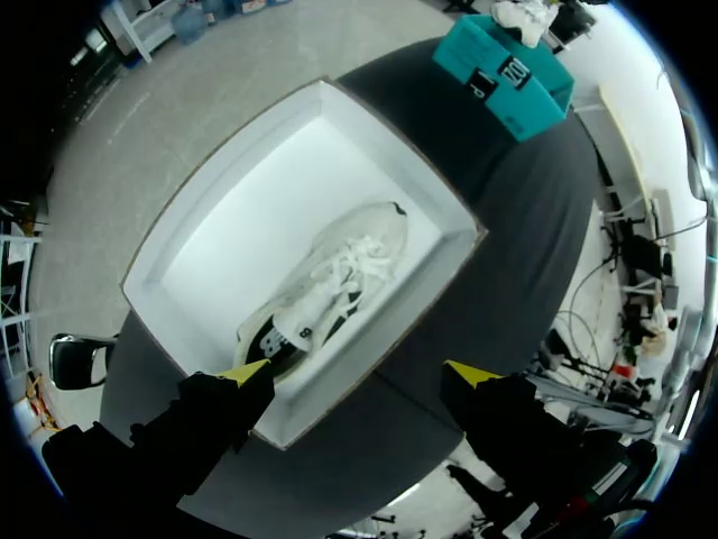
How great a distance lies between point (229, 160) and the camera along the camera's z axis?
23.5 centimetres

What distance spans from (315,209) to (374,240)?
121 millimetres

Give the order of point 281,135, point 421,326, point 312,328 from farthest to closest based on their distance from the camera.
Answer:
1. point 421,326
2. point 281,135
3. point 312,328

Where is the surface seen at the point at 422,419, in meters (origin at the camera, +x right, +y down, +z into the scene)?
(0.117, 0.267, 0.371)

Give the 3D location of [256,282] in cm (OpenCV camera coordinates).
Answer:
(-14.4, 1.0, 31.0)

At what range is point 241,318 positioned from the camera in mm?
307

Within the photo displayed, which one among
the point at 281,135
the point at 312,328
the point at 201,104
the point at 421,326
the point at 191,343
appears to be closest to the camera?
the point at 312,328

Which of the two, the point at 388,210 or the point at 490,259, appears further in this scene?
the point at 490,259

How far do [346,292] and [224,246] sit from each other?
0.194 metres

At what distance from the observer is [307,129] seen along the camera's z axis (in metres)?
0.315

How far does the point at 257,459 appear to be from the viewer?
1.031 feet

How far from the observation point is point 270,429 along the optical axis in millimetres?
241

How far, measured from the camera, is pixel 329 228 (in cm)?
30.2

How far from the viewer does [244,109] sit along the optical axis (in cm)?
95.1

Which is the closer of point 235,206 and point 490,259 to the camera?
point 235,206

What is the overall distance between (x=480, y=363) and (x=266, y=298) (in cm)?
39.4

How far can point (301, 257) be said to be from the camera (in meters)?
0.322

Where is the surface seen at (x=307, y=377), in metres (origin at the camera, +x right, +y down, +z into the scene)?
(-0.077, 0.154, 0.327)

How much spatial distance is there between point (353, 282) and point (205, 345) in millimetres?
238

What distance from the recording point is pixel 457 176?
0.364 m

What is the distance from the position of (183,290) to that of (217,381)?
0.307 metres

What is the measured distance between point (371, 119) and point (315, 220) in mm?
158
